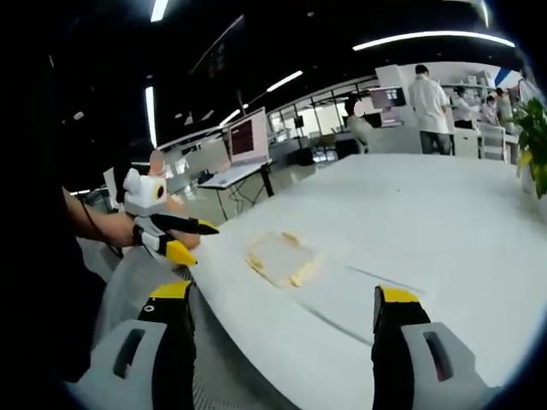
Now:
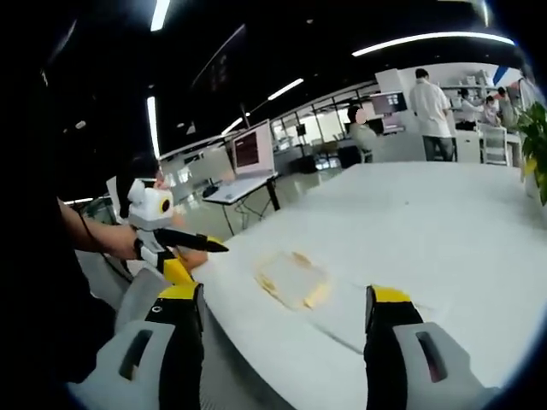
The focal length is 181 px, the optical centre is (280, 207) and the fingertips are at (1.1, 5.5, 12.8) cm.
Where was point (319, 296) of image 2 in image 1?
[306, 274]
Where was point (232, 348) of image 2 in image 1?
[222, 334]
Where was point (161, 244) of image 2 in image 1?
[160, 228]
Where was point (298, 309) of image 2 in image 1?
[285, 287]
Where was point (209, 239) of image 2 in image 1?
[201, 222]
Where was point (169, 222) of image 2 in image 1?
[163, 207]
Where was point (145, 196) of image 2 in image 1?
[141, 184]
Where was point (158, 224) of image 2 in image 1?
[153, 210]
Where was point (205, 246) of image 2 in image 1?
[197, 229]
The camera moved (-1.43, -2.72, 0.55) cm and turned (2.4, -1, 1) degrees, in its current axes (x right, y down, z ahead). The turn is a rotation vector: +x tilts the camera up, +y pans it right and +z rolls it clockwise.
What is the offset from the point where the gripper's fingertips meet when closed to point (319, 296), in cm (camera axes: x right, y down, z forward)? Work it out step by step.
Match in image 1: (306, 274)
Lens distortion: too large to triangulate
Depth by eye ≈ 29.8 cm
Right of the camera ≈ 7.2 cm
Down from the camera ≈ 16.2 cm
Offset = (right, down, depth) - fingertips = (7.2, 16.2, 29.8) - (1.1, 5.5, 12.8) = (6.1, 10.7, 17.0) cm
Is that point where the fingertips would close? no
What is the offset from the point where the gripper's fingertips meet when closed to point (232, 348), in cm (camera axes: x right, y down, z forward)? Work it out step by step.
Match in image 1: (222, 334)
Lens distortion: too large to triangulate
Depth by eye ≈ 23.9 cm
Right of the camera ≈ -8.5 cm
Down from the camera ≈ 24.9 cm
Offset = (right, down, depth) - fingertips = (-8.5, 24.9, 23.9) - (1.1, 5.5, 12.8) = (-9.6, 19.4, 11.1) cm
Is that point where the fingertips would close? no
